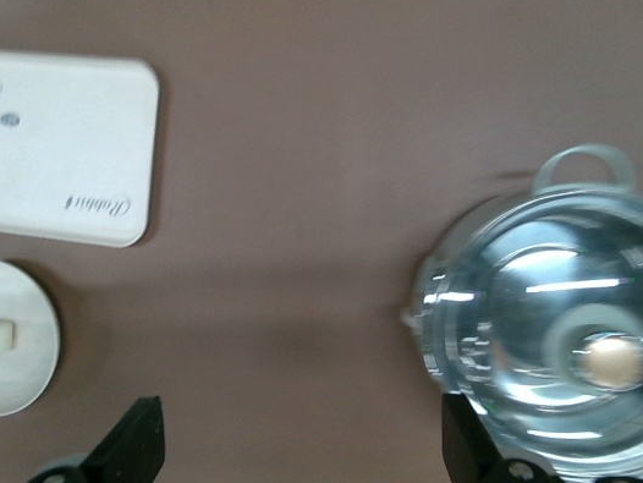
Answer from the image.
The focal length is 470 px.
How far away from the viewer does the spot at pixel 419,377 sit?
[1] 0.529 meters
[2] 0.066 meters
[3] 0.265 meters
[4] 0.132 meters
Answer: 1
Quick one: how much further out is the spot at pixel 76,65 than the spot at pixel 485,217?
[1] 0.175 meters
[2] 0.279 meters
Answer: 1
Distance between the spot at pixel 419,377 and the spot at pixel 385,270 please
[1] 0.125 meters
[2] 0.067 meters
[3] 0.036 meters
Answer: 1
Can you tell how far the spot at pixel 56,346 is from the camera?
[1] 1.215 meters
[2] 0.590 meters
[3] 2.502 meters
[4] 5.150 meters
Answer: 2
